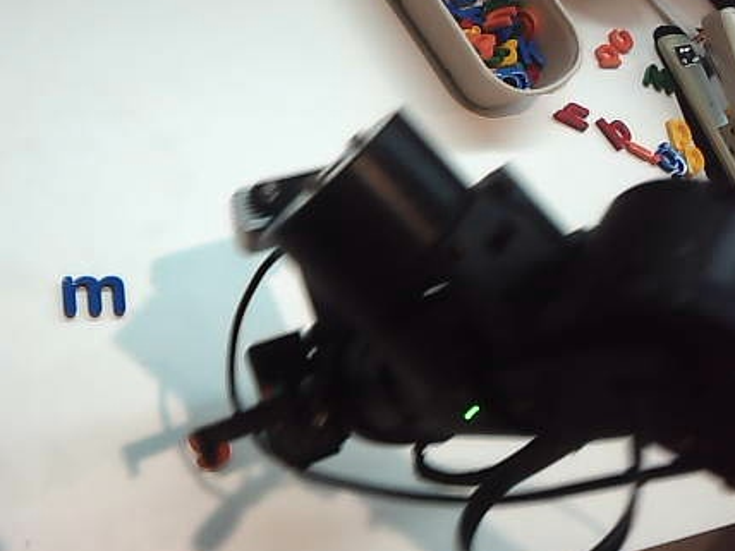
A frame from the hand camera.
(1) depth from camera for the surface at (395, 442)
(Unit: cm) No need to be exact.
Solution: 31 cm.
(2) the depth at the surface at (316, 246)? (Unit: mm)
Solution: 226 mm.
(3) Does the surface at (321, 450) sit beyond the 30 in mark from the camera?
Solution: No.
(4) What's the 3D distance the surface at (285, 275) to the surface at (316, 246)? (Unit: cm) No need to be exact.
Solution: 28 cm.
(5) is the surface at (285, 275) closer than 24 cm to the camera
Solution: No.
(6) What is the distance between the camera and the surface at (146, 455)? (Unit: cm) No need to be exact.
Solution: 43 cm.
